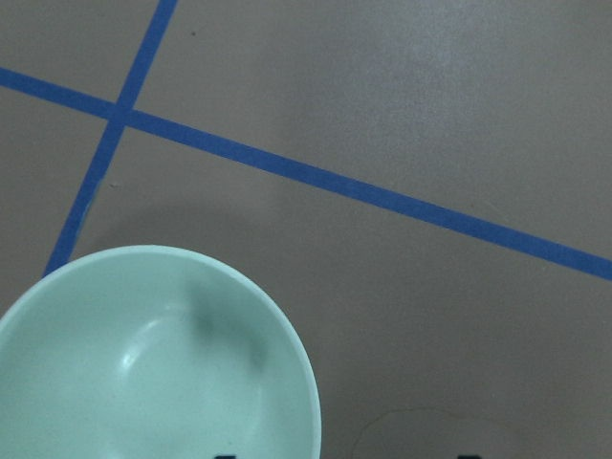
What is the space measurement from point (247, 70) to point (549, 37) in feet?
0.523

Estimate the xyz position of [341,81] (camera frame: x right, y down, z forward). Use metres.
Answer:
(0.019, -0.076, 0.229)

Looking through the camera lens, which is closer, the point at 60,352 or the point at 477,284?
the point at 60,352

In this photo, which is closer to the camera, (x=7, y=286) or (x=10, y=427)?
(x=10, y=427)

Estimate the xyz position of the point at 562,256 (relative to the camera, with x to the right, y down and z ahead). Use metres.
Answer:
(0.127, 0.014, 0.218)

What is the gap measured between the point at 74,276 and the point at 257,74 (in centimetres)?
13.3

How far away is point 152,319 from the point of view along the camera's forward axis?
0.666 feet

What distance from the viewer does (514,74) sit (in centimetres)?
22.8

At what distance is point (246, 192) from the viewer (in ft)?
0.734

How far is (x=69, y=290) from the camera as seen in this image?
175 millimetres

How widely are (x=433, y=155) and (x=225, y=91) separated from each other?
0.112 meters

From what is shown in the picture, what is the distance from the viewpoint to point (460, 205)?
0.221 meters

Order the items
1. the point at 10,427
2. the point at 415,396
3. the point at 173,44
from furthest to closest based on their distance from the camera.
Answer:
the point at 173,44 > the point at 415,396 > the point at 10,427

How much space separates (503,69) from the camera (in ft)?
0.751

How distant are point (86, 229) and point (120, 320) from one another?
5.6 cm

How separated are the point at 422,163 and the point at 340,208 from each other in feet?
0.155

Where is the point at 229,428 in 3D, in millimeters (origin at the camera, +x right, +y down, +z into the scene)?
(-35, 92, 201)

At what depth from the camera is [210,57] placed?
0.232 meters

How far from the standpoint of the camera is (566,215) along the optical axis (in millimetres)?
220

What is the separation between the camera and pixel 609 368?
0.213m

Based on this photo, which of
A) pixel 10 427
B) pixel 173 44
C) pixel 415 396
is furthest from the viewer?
pixel 173 44

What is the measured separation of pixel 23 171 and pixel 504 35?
0.852ft
